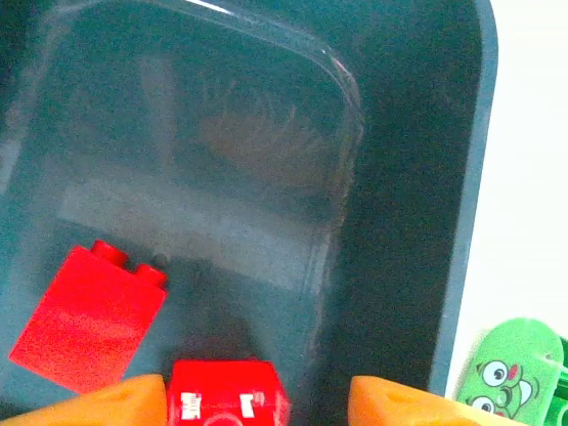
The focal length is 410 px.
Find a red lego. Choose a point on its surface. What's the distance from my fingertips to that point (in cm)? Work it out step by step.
Where the fingertips would meet: at (256, 395), depth ≈ 9.4 cm
Red lego: at (81, 338), depth ≈ 12.1 cm
Ahead = object depth − fingertip depth = 12.1 − 9.4 = 2.7 cm
Right of the fingertips ≈ -5.2 cm
Down from the fingertips ≈ -0.7 cm
Distance = √(ahead² + right² + down²) = √(2.7² + (-5.2)² + (-0.7)²) = 5.9 cm
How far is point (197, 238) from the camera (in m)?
0.161
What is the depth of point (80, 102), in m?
0.156
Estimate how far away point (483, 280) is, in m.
0.187
